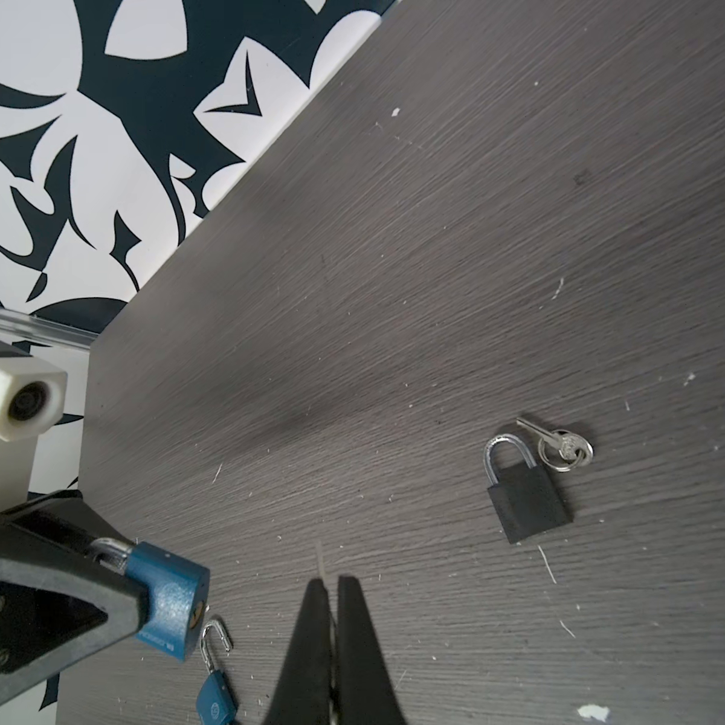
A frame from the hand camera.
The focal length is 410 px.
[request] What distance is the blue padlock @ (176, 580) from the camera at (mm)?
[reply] About 169 mm.
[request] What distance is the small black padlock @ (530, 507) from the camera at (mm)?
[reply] About 205 mm.
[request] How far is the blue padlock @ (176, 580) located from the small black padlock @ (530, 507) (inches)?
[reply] About 6.7 in.
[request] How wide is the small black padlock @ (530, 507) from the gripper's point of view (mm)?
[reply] About 31 mm.
